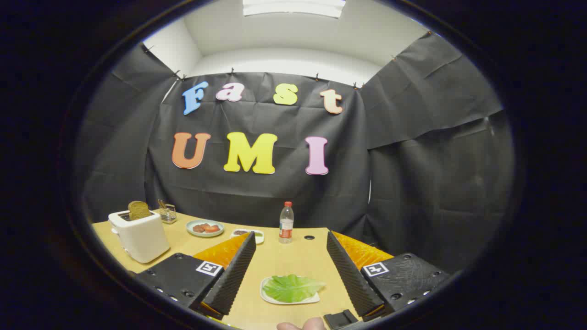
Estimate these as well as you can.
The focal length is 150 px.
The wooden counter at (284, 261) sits 17.4 inches from the camera.
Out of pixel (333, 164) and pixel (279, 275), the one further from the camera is pixel (333, 164).
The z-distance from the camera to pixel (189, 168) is 34.1 inches.
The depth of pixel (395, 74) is 25.4 inches.
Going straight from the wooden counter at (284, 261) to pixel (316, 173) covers 28.0 inches.
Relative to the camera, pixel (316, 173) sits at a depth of 40.5 inches.
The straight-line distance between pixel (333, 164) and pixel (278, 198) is 18.7 inches.
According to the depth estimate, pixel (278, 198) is 38.2 inches from the camera.
